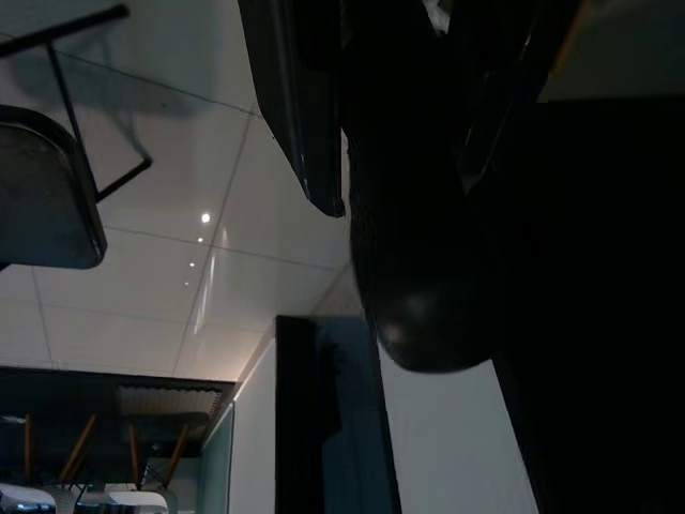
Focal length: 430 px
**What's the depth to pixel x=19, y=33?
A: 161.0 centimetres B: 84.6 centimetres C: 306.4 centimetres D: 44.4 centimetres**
B

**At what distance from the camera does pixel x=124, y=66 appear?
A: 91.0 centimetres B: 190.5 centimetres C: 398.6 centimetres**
A

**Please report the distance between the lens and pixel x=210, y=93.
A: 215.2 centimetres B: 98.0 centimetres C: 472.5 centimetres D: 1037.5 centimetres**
B

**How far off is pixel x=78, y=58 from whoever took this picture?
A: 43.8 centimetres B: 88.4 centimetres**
B

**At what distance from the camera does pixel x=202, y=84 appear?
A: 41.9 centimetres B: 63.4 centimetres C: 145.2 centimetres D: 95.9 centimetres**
D

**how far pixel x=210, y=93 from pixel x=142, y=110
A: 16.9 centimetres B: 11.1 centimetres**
A

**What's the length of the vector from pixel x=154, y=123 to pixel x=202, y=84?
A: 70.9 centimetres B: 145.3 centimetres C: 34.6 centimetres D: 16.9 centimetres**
D

